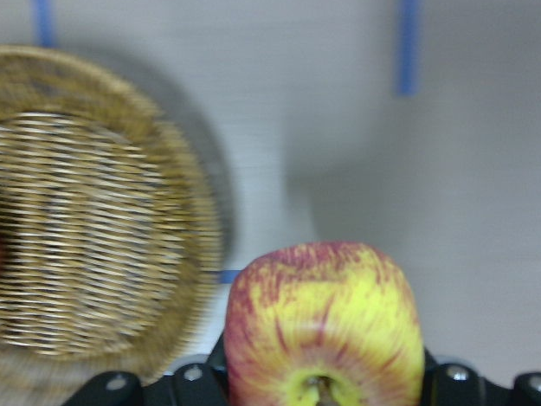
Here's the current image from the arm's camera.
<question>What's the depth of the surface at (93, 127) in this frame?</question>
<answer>Its depth is about 10.5 inches.</answer>
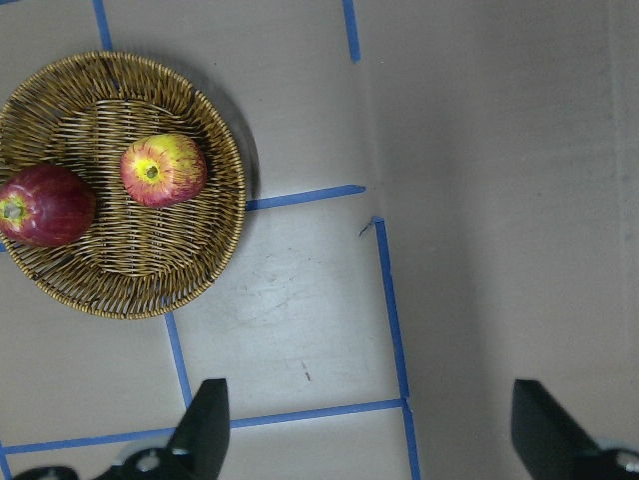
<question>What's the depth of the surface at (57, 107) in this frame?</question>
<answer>Its depth is about 17.4 inches.</answer>
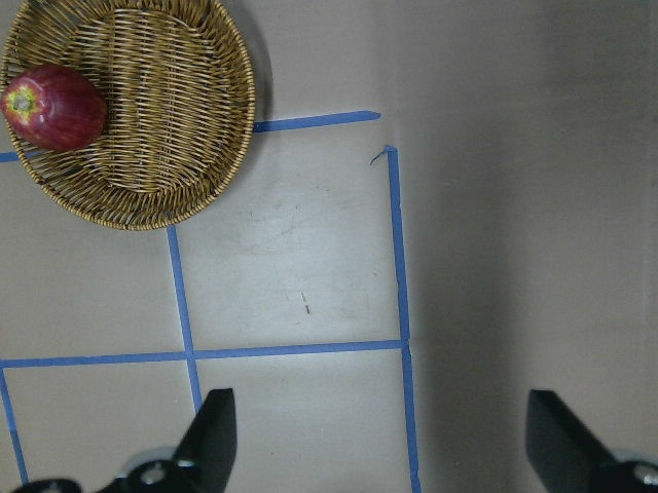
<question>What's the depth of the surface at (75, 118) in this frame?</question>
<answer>Its depth is about 16.6 inches.</answer>
